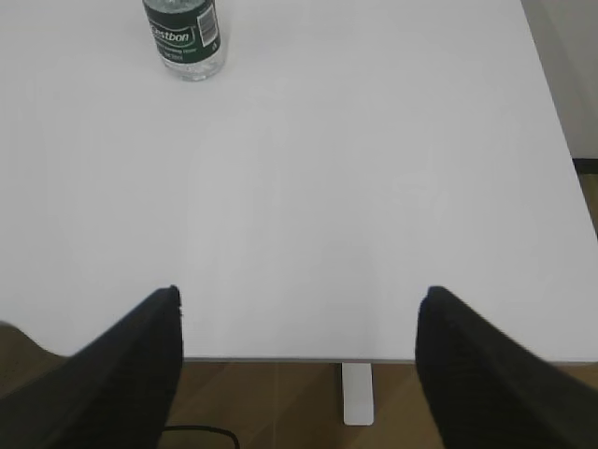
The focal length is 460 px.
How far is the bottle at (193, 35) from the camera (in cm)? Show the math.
Actual span ≈ 6.0 cm
Edges: (156, 43), (218, 30)
Span in the image = √((218 - 156)² + (43 - 30)²) = 63 px
Distance = focal length · actual span / span in the image = 460 · 6.0 / 63 = 43.8 cm
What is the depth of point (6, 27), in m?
0.502
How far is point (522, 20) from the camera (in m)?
0.527
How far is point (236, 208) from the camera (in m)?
0.409
